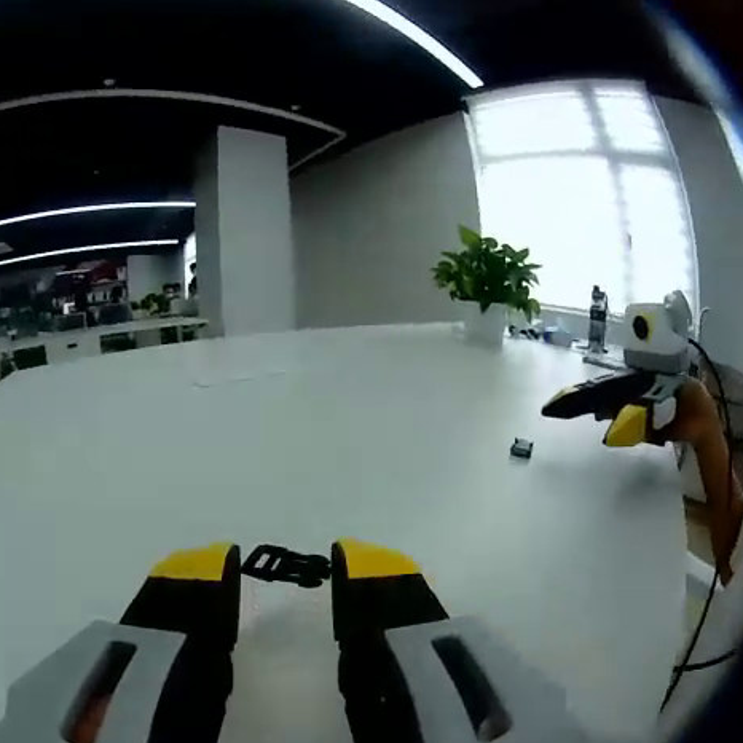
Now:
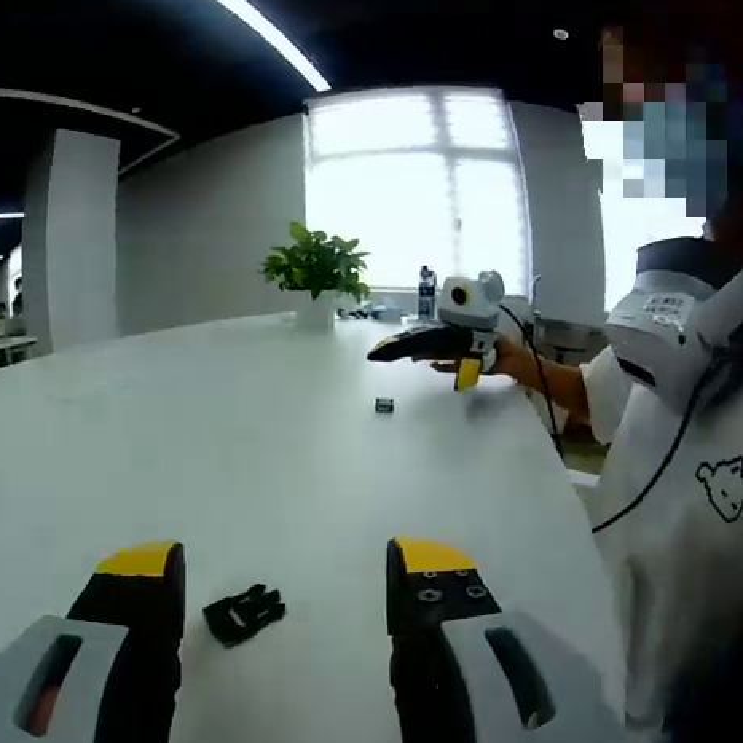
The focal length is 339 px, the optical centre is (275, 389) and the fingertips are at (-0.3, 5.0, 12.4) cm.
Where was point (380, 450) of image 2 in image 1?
[503, 497]
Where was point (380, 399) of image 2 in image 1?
[519, 440]
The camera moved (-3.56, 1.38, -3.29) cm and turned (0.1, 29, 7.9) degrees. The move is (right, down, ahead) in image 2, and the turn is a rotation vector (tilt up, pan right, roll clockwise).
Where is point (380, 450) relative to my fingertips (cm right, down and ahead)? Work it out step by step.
In image 1: (503, 497)
Lens distortion: too large to triangulate
Estimated depth ~ 25.7 cm
Right of the camera ~ 8.3 cm
Down from the camera ~ 4.8 cm
Offset = (right, down, depth) - fingertips = (8.3, 4.8, 25.7) - (-0.3, 5.0, 12.4) = (8.6, -0.2, 13.3) cm
Between the fingers? no
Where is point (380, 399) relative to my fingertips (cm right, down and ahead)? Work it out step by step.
In image 1: (519, 440)
Lens distortion: too large to triangulate
Estimated depth ~ 35.4 cm
Right of the camera ~ 11.3 cm
Down from the camera ~ 1.1 cm
Offset = (right, down, depth) - fingertips = (11.3, 1.1, 35.4) - (-0.3, 5.0, 12.4) = (11.6, -3.9, 23.0) cm
Between the fingers? no
